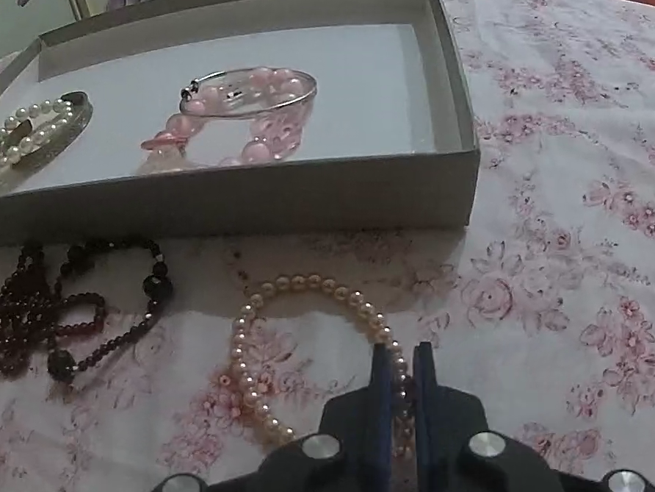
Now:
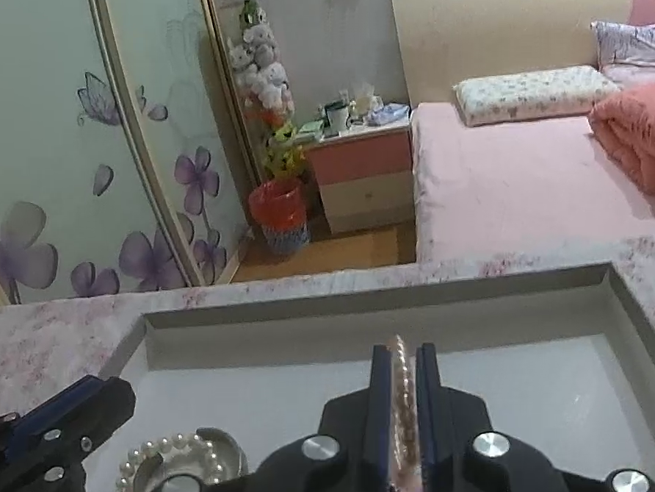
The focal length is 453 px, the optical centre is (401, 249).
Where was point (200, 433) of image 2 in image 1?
[62, 98]
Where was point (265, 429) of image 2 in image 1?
[113, 90]
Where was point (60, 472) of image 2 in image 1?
on the gripper
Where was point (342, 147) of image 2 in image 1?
out of view
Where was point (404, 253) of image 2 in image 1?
hidden
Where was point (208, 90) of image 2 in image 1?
out of view
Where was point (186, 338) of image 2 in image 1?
[71, 48]
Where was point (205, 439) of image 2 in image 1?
[66, 101]
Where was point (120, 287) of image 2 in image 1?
hidden
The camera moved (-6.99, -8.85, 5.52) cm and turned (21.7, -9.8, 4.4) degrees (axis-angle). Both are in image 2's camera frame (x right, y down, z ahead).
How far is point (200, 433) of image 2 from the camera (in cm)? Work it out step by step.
In image 1: (62, 98)
Lens distortion: too large to triangulate
Estimated depth ~ 21.5 cm
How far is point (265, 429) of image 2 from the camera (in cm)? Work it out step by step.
In image 1: (113, 90)
Lens distortion: too large to triangulate
Estimated depth ~ 22.7 cm
